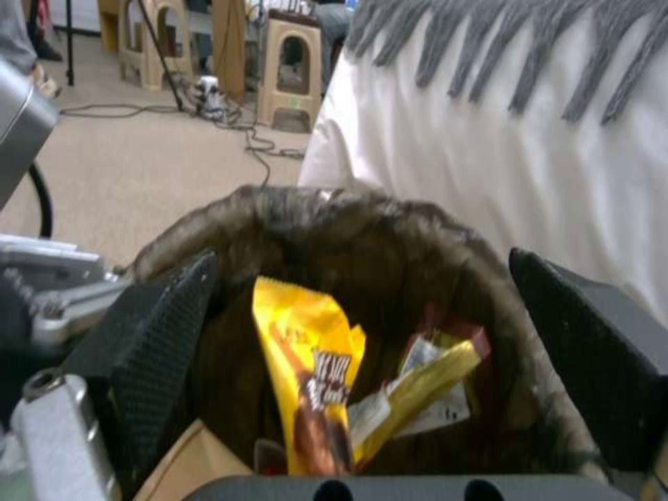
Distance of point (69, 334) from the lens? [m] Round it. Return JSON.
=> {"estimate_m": 0.12}
